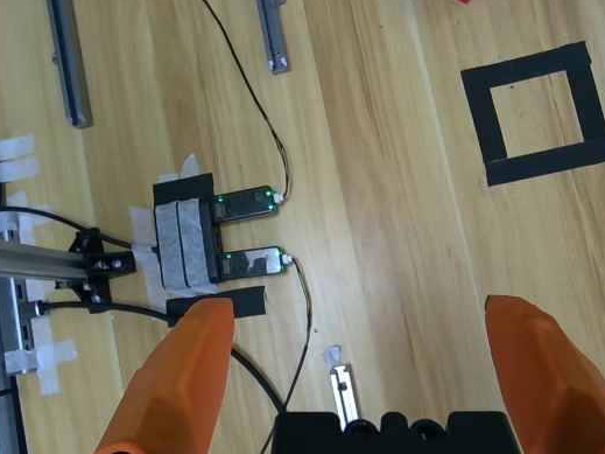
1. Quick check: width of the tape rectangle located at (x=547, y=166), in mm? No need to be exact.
103 mm
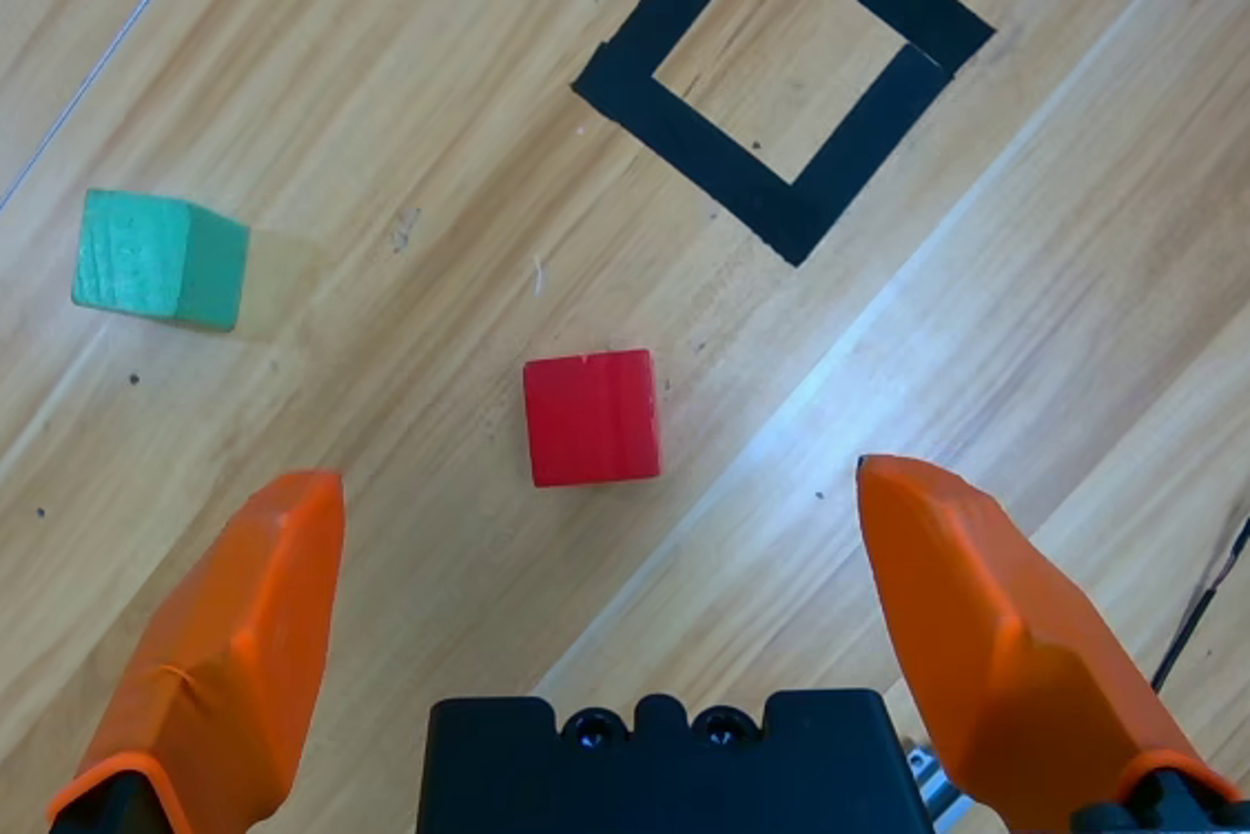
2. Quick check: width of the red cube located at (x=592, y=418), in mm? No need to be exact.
41 mm
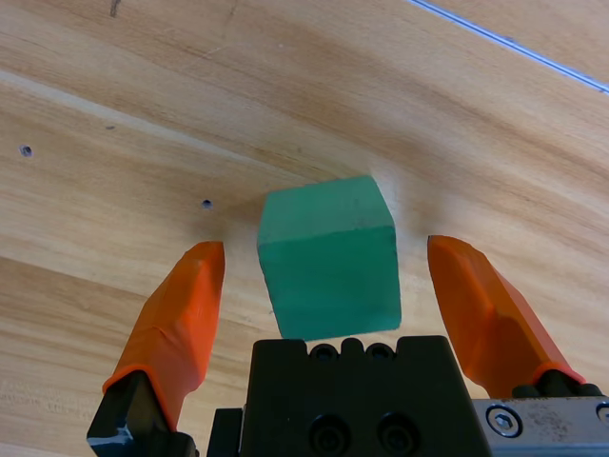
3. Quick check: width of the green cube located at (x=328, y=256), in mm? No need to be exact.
40 mm
